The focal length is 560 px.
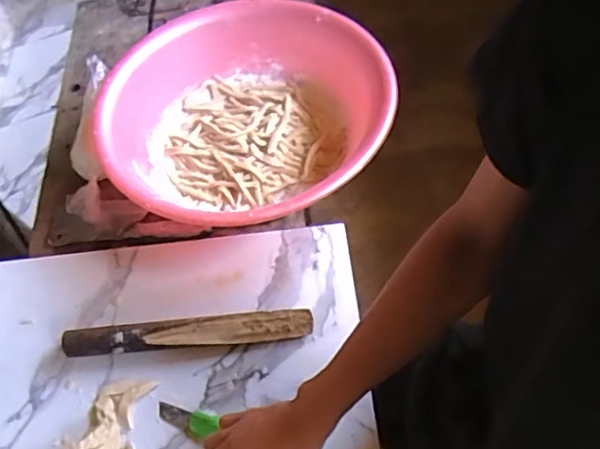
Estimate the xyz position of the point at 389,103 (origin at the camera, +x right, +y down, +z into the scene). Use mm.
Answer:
(115, -158, 735)

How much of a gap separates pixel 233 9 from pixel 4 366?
0.631 metres

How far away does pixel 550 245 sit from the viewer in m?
0.327

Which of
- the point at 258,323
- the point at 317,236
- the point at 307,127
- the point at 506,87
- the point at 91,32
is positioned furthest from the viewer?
the point at 91,32

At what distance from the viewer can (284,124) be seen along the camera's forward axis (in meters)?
0.870

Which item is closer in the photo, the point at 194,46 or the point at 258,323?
the point at 258,323

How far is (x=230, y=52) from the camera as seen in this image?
36.42 inches

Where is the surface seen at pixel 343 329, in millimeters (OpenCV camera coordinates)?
(53, 129, 694)

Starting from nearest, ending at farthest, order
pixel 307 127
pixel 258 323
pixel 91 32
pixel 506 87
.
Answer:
pixel 506 87, pixel 258 323, pixel 307 127, pixel 91 32

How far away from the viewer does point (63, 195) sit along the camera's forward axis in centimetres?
84.9

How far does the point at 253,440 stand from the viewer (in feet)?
1.788

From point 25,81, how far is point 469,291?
7.390ft

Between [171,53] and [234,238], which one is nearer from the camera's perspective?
[234,238]

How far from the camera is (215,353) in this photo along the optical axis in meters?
0.682

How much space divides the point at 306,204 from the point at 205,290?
7.33 inches

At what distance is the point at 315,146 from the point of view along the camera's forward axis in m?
0.843

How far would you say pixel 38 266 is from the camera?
767 mm

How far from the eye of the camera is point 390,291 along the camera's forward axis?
1.645 feet

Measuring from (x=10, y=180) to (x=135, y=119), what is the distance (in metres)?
1.345

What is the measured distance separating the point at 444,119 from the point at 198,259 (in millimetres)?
1459

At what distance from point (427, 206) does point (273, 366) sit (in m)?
1.219

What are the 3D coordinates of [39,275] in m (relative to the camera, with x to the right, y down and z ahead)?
(-0.365, 0.071, 0.758)
